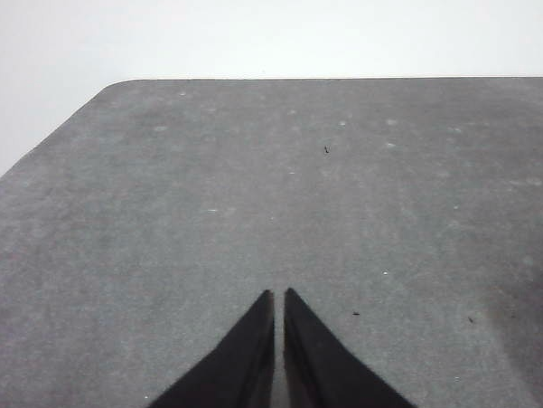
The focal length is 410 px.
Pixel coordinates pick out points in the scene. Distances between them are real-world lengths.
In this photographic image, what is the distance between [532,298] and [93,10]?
697 mm

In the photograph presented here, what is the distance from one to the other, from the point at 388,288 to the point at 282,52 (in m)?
0.51

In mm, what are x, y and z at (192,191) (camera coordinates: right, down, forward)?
(-77, -12, 404)

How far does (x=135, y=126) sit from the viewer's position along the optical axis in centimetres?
54.6

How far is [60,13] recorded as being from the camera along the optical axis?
654mm

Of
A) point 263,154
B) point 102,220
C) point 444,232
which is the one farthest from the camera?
point 263,154

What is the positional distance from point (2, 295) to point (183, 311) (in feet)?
0.43

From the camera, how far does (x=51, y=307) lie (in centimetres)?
28.1

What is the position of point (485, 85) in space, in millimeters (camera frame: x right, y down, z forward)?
(350, -194, 666)

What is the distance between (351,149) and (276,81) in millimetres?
281

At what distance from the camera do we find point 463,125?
53.0cm

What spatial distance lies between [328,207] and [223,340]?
292 millimetres

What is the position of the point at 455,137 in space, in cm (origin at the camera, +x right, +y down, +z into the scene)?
(22.5, -8.1, 49.8)

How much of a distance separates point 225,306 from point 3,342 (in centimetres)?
13.7

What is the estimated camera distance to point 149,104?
0.61m

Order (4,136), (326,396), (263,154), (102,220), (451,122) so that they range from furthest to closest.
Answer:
(4,136) > (451,122) > (263,154) > (102,220) > (326,396)

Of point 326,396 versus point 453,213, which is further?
point 453,213

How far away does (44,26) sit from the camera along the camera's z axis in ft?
2.18

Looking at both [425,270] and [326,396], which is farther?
[425,270]

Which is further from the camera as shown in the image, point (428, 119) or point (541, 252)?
point (428, 119)

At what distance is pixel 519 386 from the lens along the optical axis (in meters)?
0.22

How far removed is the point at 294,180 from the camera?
0.42 meters

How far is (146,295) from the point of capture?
0.945ft
